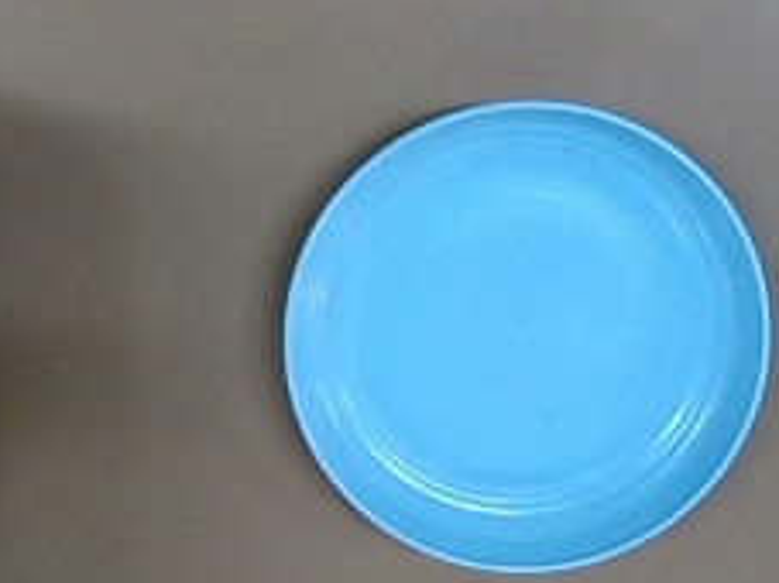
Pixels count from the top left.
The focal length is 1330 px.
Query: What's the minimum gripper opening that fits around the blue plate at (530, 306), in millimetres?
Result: Measured across, the blue plate at (530, 306) comes to 200 mm.
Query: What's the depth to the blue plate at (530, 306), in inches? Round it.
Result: The blue plate at (530, 306) sits 22 in from the camera.
